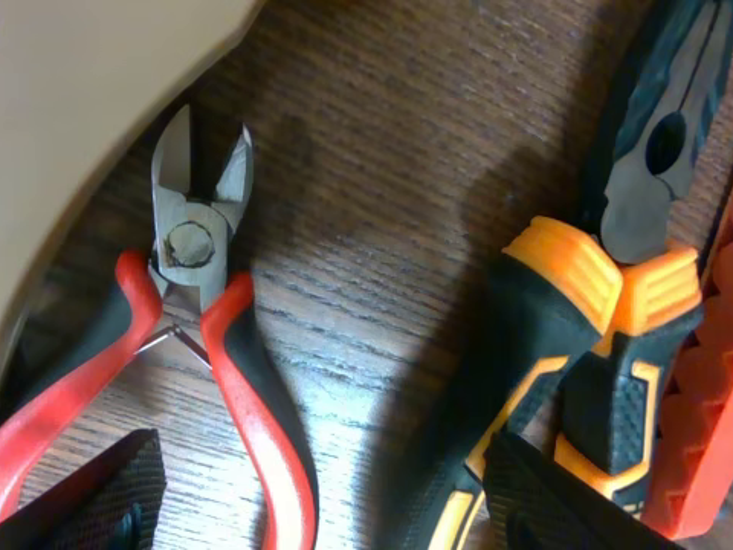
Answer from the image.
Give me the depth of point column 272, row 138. 3.6 inches
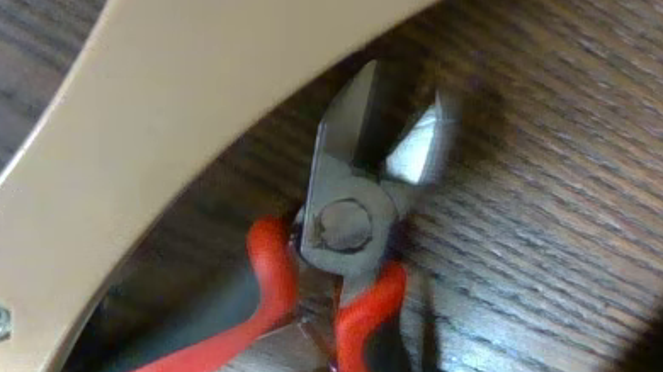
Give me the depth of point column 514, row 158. 3.3 inches
